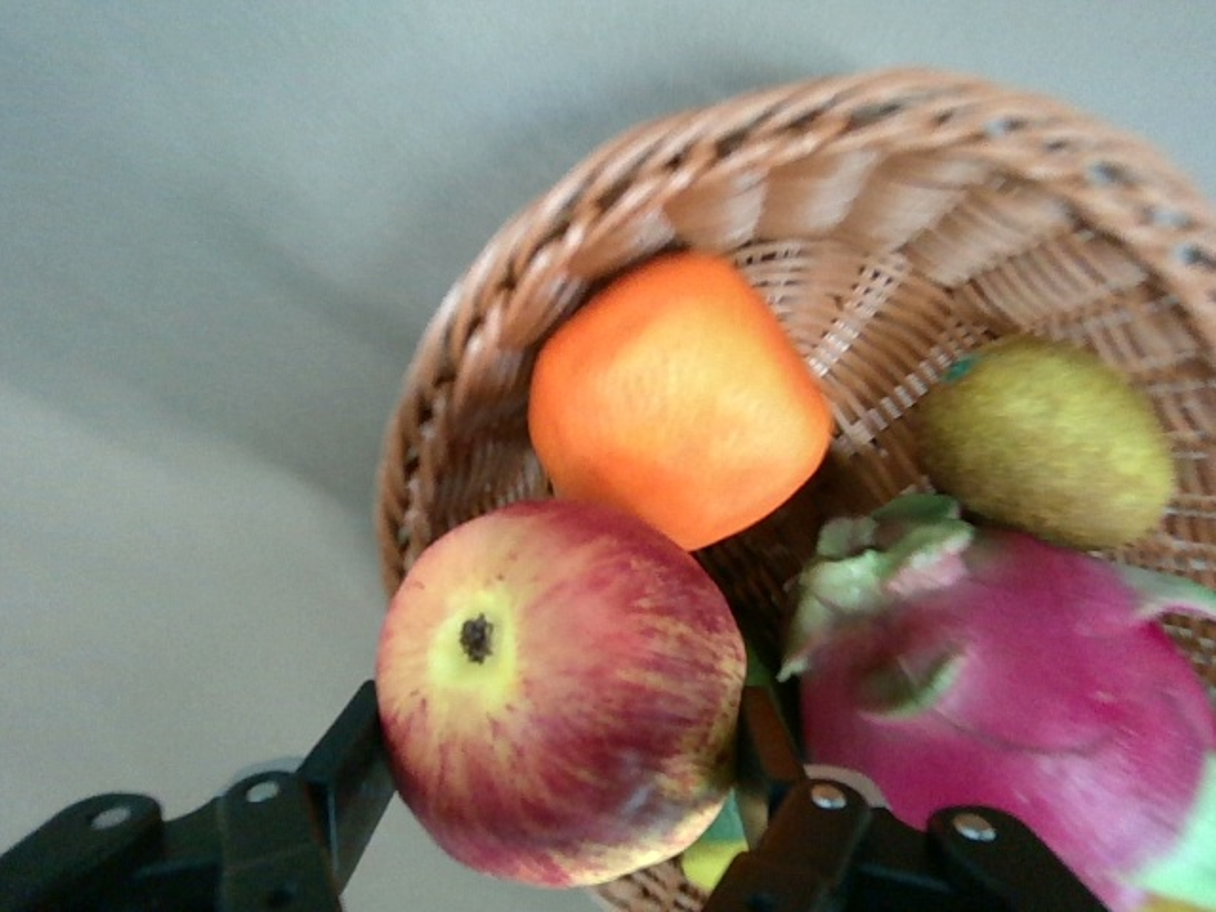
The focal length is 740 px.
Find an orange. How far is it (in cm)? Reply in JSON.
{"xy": [679, 398], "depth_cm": 16.5}
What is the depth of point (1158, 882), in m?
0.17
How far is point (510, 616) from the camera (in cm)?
12.1
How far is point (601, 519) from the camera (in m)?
0.14
